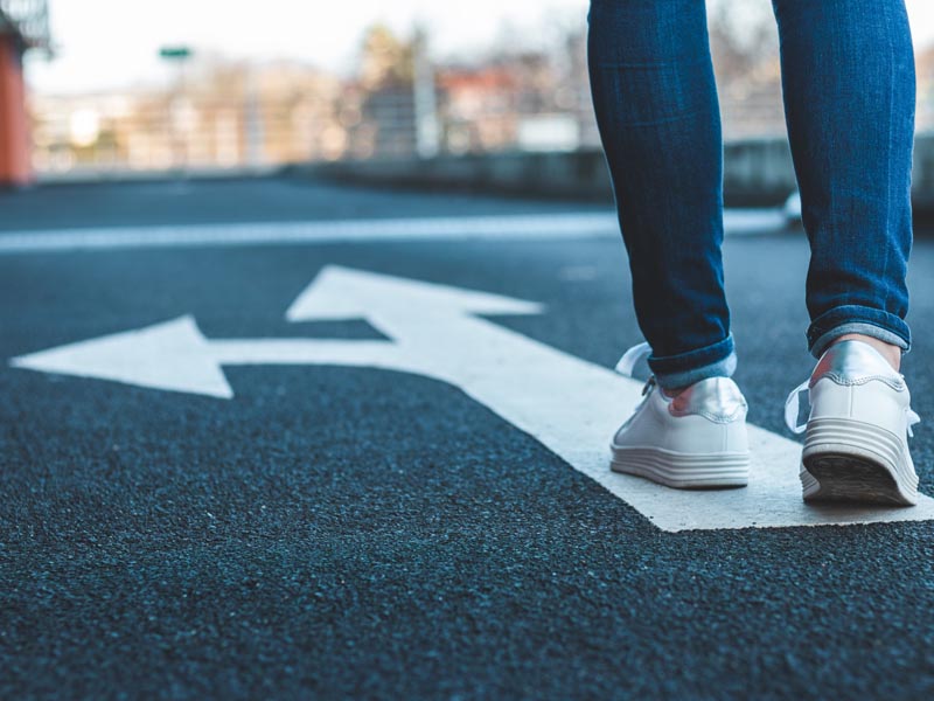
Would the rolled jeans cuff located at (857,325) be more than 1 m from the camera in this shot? yep
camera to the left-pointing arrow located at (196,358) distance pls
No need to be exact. 2.5 m
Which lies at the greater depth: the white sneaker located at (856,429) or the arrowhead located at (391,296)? the arrowhead
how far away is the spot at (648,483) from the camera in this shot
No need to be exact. 1.6 m
